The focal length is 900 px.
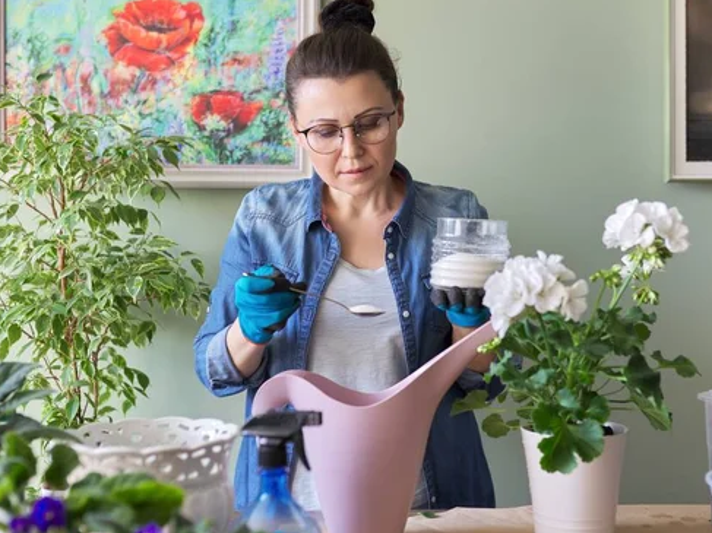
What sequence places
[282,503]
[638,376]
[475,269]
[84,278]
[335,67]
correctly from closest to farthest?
[282,503] → [638,376] → [475,269] → [335,67] → [84,278]

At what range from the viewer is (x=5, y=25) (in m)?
1.97

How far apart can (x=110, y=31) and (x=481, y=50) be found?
81 cm

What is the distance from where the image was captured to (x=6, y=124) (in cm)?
198

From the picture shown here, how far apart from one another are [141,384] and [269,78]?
712mm

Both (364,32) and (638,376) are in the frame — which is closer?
(638,376)

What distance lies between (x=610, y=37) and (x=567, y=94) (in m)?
0.15

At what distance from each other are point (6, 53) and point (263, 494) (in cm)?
148

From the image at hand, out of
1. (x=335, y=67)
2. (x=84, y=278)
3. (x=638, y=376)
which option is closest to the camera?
(x=638, y=376)

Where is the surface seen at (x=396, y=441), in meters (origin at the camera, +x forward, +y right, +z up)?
(1.06, 0.05, -0.21)

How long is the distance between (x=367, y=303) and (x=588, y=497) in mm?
607

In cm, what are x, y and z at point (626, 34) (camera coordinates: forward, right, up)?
(197, 59, 51)

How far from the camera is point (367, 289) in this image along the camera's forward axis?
1.58 meters

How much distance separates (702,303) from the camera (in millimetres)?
1995

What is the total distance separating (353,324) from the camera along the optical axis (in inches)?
61.9

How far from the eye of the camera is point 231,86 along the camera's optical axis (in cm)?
197

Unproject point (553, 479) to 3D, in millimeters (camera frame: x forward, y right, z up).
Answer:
(1077, 235, -255)

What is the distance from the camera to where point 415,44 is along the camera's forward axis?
197 centimetres

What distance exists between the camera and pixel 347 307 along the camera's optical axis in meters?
1.43

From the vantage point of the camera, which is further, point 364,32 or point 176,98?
point 176,98

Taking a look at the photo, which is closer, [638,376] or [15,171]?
[638,376]

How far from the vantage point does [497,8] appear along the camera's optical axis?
6.47 ft

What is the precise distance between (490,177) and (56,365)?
1.01 m
